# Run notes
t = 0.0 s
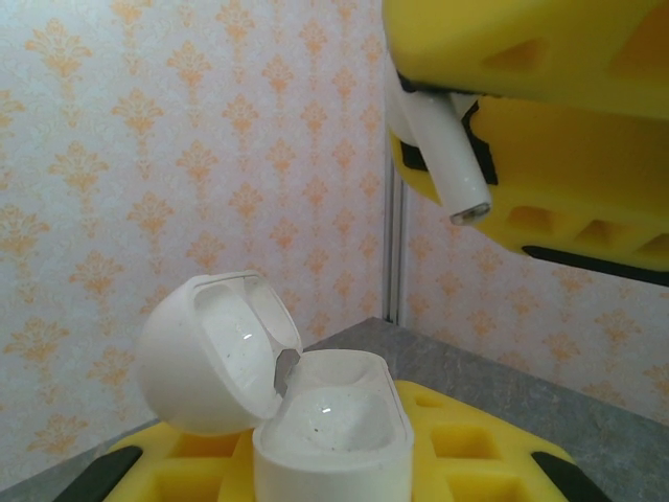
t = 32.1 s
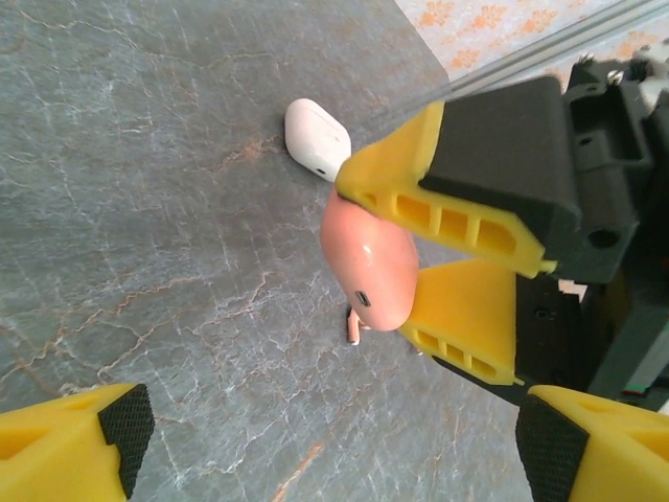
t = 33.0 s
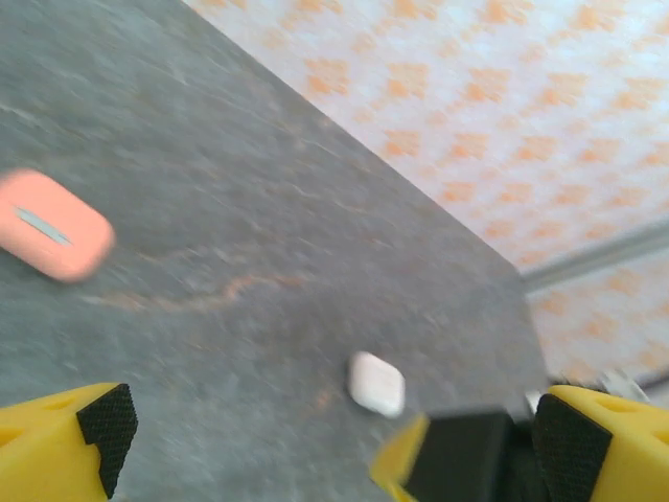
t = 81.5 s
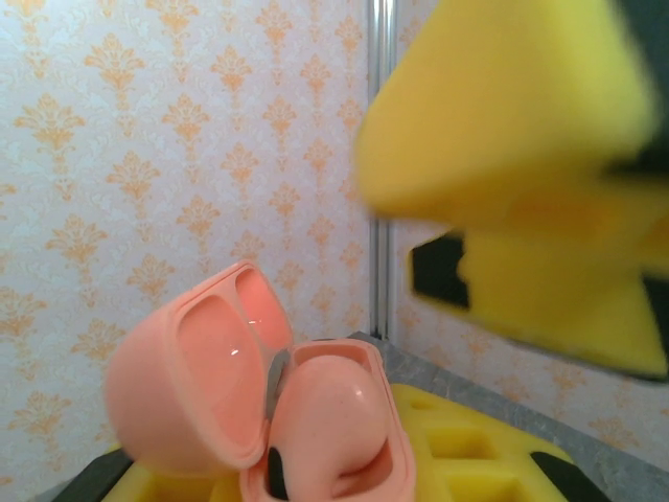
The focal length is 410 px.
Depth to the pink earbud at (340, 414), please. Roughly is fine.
approximately 0.06m

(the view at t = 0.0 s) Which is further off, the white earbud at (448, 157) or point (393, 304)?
point (393, 304)

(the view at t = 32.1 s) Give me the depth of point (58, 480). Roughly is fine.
approximately 0.07m

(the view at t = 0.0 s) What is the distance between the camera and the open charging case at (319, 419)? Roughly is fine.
approximately 0.06m

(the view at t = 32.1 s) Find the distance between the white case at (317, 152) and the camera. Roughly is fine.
approximately 0.26m

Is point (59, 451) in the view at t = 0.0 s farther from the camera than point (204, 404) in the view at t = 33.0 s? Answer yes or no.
yes

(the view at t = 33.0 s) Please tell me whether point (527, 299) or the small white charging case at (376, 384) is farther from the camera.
point (527, 299)

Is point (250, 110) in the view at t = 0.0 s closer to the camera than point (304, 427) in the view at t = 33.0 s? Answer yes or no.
no

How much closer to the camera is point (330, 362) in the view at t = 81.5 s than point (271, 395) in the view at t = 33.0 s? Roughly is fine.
0.22m

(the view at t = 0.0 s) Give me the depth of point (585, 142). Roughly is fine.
approximately 0.07m

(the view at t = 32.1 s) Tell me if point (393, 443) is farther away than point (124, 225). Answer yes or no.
yes

